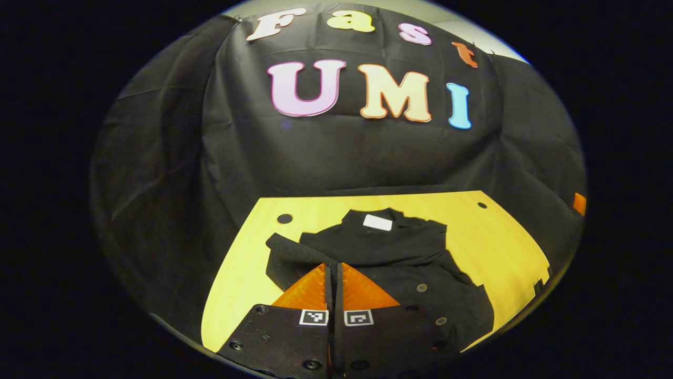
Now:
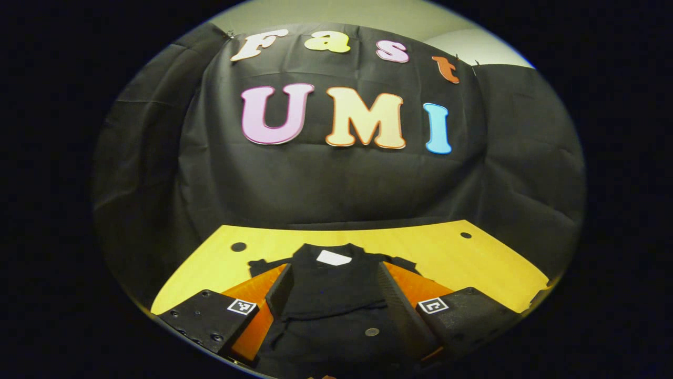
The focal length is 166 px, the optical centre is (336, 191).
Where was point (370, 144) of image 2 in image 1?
[400, 117]
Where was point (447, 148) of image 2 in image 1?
[467, 124]
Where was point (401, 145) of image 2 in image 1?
[428, 119]
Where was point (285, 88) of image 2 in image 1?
[315, 64]
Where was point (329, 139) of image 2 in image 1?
[363, 111]
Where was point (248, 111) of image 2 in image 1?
[278, 85]
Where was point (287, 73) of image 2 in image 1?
[315, 50]
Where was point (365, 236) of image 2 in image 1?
[397, 200]
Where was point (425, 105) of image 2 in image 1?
[448, 85]
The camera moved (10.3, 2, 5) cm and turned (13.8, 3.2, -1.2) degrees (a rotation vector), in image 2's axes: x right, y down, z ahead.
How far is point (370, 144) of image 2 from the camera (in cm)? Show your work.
Same point in image 1: (400, 117)
Lens distortion: too large to triangulate
Depth: about 62.4 cm
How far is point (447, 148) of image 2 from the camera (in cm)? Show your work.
Same point in image 1: (467, 124)
Lens distortion: too large to triangulate
Depth: about 66.3 cm
